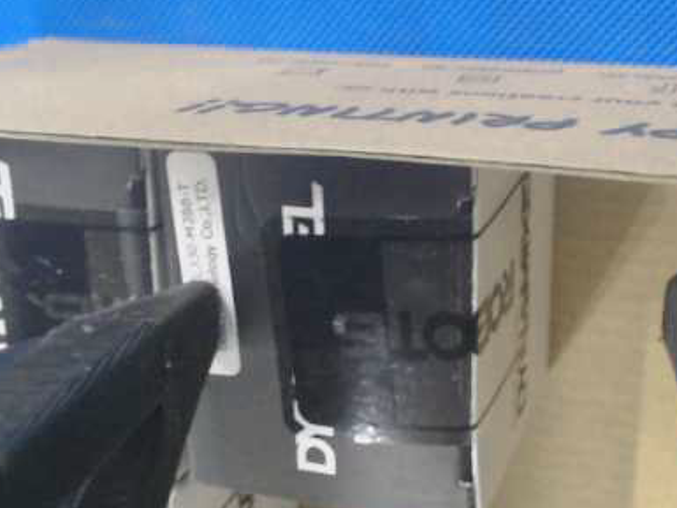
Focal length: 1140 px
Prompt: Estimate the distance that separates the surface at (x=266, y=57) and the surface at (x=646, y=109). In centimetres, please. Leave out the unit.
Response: 7.1

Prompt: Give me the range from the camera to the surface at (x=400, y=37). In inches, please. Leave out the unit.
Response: 7.9

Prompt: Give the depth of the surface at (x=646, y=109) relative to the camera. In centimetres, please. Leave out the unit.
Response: 15.5

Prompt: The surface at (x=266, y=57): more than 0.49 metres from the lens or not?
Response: no

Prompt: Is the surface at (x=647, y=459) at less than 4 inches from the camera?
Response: no

